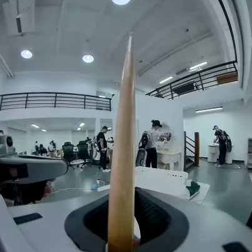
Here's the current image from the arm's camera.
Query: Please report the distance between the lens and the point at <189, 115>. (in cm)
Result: about 426.9 centimetres
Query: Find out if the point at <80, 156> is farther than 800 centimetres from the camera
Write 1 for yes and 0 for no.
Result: 0
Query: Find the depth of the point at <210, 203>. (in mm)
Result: about 965 millimetres
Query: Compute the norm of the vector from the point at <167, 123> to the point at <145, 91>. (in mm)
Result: about 5450 millimetres
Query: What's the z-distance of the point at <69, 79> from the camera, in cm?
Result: about 462.2 centimetres
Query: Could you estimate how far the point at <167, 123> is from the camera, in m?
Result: about 2.505 metres
